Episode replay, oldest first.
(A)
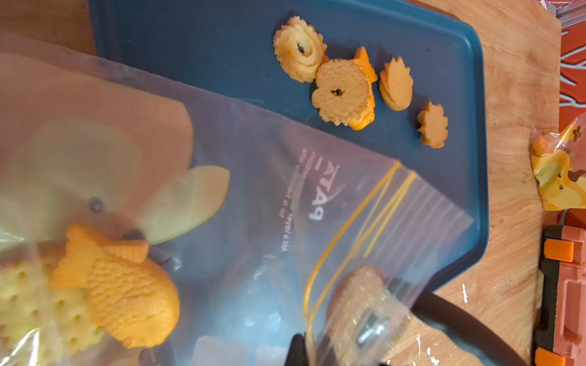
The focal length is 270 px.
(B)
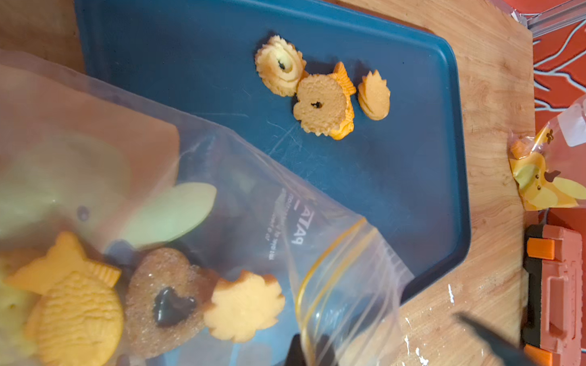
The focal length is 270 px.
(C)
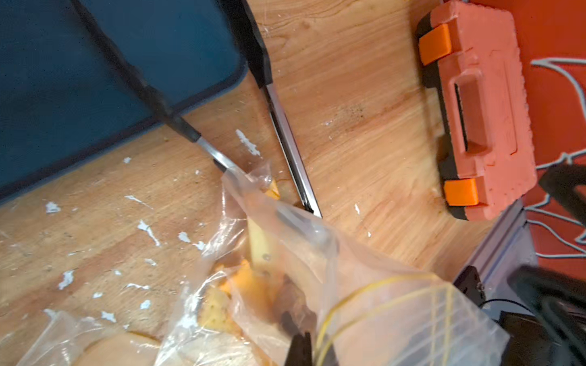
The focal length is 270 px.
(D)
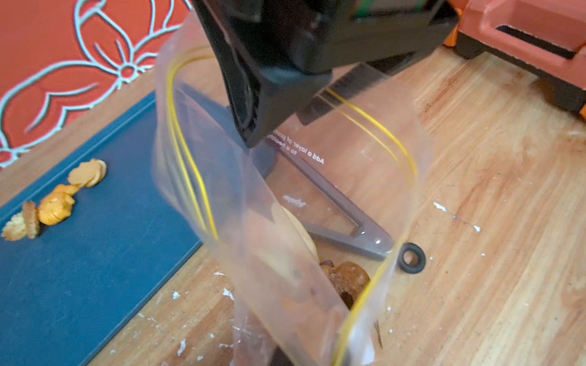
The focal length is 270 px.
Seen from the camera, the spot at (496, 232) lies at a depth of 0.208 m.
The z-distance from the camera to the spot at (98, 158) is 0.404 m.
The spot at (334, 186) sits 0.271 m from the camera.
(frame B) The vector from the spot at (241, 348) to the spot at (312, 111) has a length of 0.162 m.
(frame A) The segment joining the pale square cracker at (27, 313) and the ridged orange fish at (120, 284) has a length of 0.033 m.
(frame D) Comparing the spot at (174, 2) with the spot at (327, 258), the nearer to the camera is the spot at (327, 258).
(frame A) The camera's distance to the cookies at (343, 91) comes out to 0.197 m.
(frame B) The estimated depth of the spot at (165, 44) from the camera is 0.173 m.
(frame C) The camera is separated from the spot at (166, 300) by 0.211 m.
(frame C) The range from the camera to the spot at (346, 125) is 0.304 m.
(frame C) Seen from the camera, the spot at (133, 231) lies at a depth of 0.205 m.
